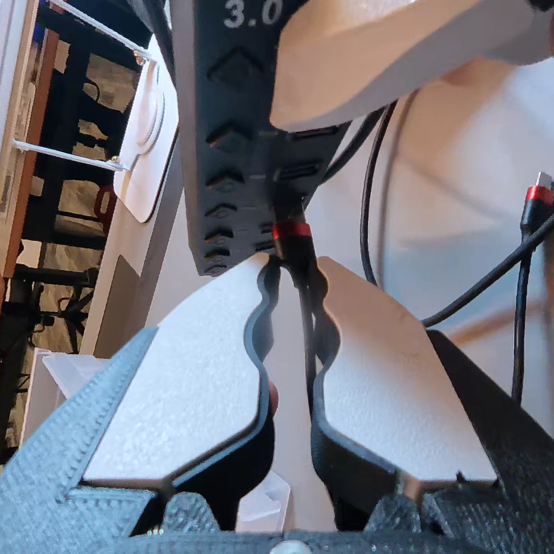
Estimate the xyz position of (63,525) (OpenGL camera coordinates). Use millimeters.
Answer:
(-30, -35, -58)

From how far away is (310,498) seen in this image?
0.797ft

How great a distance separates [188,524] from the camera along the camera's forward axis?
5.6cm

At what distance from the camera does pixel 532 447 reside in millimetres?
66

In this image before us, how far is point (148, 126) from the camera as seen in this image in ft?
1.64

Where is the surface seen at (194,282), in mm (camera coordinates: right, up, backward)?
(-77, -5, -387)

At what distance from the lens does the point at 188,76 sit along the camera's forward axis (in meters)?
0.09

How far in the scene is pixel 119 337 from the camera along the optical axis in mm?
521

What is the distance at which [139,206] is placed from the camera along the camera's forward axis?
1.669 ft

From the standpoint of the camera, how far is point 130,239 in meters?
0.53

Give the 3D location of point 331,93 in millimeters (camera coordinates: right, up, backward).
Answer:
(10, 35, -78)

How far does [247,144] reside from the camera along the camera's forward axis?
10.5cm
